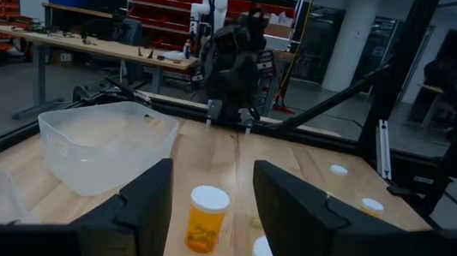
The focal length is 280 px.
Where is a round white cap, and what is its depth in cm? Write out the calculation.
Pixel: (210, 198)
Edge pixels: (192, 199), (229, 199)
Apparent size = 229 − 192 = 37 px
Actual size ≈ 4.4 cm
Depth = focal length × actual size / apparent size = 280 × 4.4 / 37 = 33.3 cm
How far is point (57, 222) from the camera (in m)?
0.331
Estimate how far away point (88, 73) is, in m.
4.278
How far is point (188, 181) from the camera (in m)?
0.477
